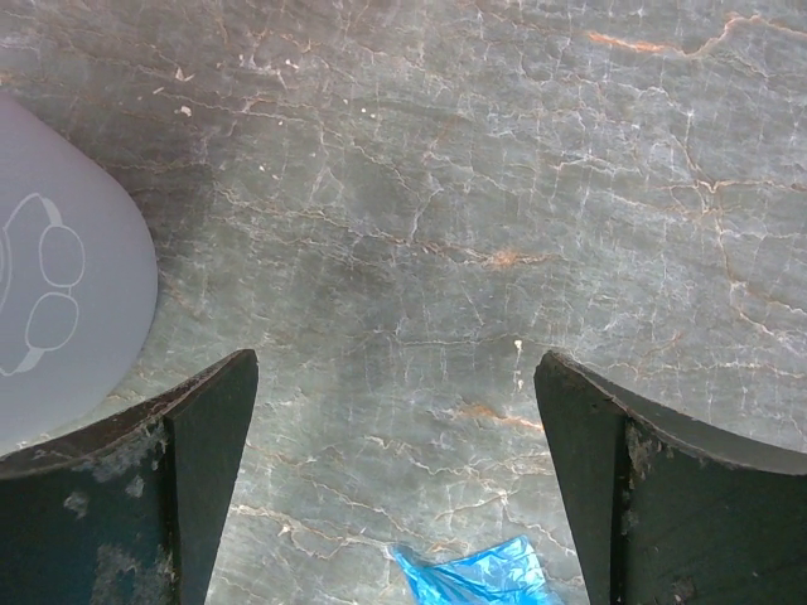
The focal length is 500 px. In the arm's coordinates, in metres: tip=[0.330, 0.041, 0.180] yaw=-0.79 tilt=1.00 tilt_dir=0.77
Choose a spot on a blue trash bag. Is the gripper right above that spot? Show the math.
Blue trash bag: at (502, 574)
Where the gripper would land: (389, 362)
Offset right in the image ≈ 0.070 m
Offset up in the image ≈ -0.131 m
Image right, in the arm's axes = (cos(yaw), sin(yaw)) = (cos(-0.79), sin(-0.79)) = (0.704, -0.710)
Image up, in the arm's axes = (-sin(yaw), cos(yaw)) = (0.710, 0.704)
Move = offset right * image right + offset up * image up = 0.070 * (0.704, -0.710) + (-0.131) * (0.710, 0.704) = (-0.044, -0.142) m
Goal = tip + move = (0.330, 0.041) + (-0.044, -0.142) = (0.286, -0.101) m
Distance to move = sqrt((-0.044)^2 + (-0.142)^2) = 0.149 m
Lined up (within 0.02 m)? 0.149 >= 0.02, so no
